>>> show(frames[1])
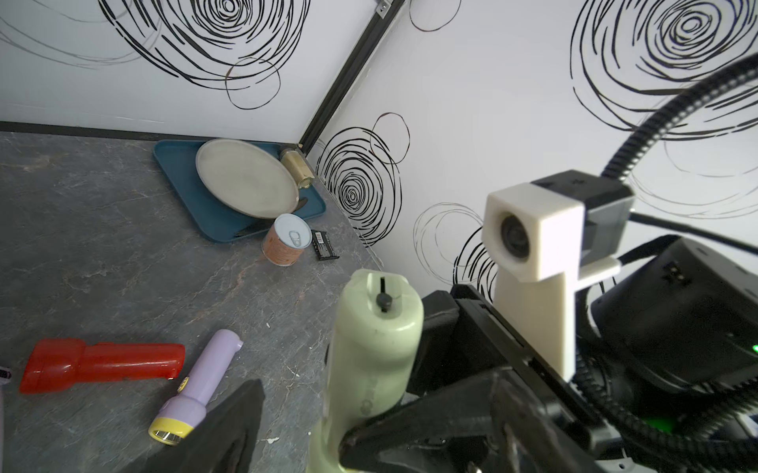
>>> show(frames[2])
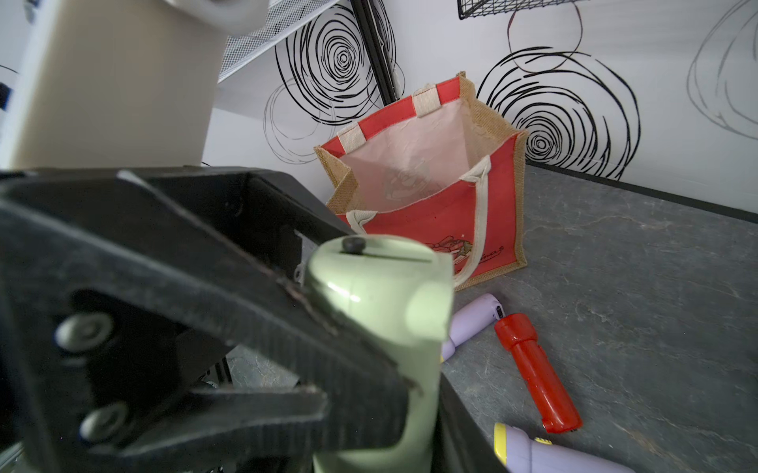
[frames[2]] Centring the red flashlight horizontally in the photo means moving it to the left.
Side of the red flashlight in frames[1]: left.
